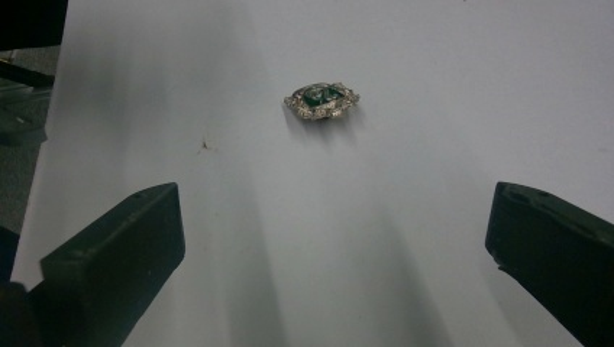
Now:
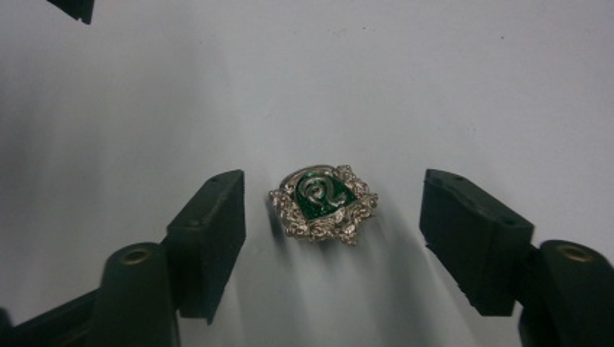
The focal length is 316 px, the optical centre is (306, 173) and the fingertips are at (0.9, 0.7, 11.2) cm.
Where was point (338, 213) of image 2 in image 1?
[331, 103]
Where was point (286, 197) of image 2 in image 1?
[296, 99]
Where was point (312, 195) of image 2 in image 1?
[314, 96]
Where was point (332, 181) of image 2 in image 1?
[329, 89]
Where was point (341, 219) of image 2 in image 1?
[333, 106]
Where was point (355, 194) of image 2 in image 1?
[344, 95]
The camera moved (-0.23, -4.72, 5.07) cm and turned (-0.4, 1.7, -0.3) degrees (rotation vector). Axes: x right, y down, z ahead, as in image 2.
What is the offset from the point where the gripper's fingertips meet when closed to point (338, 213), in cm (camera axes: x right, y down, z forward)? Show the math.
Same point in image 1: (331, 103)
Lens distortion: small
With the camera's turn undone = (331, 103) rotated by (0.4, -1.7, 0.3) degrees = (322, 101)
Disparity in y = 101 − 213 = -112 px
Pixels from centre = 101 − 173 = -72 px
Depth = (focal length × move down − pixels from centre × move ahead) ÷ disparity = (316 × (-4.72) − (-72) × 5.07) ÷ (-112) = (-1491.52 − (-365.04)) ÷ (-112) = -1126.48 ÷ (-112) = 10.1 cm
Right of the camera = (x − centre x) × depth ÷ focal length = (338 − 306) × 10.1 ÷ 316 = 1.0 cm
Down from the camera = (y − centre y) × depth ÷ focal length = (213 − 173) × 10.1 ÷ 316 = 1.3 cm
Offset = (right, down, depth) − fingertips = (1.0, 1.3, 10.1) − (0.9, 0.7, 11.2) = (0.1, 0.6, -1.1) cm
If I closed now, would that point be between the fingertips? yes
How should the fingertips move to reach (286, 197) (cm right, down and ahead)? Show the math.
Same point in image 1: (296, 99)
Lens distortion: small
With the camera's turn undone = (296, 99) rotated by (0.4, -1.7, 0.3) degrees = (287, 96)
Disparity in y = 96 − 197 = -101 px
Pixels from centre = 96 − 173 = -77 px
Depth = (focal length × move down − pixels from centre × move ahead) ÷ disparity = (316 × (-4.72) − (-77) × 5.07) ÷ (-101) = (-1491.52 − (-390.39)) ÷ (-101) = -1101.13 ÷ (-101) = 10.9 cm
Right of the camera = (x − centre x) × depth ÷ focal length = (286 − 306) × 10.9 ÷ 316 = -0.7 cm
Down from the camera = (y − centre y) × depth ÷ focal length = (197 − 173) × 10.9 ÷ 316 = 0.8 cm
Offset = (right, down, depth) − fingertips = (-0.7, 0.8, 10.9) − (0.9, 0.7, 11.2) = (-1.6, 0.1, -0.3) cm
If I closed now, would that point be between the fingertips? yes
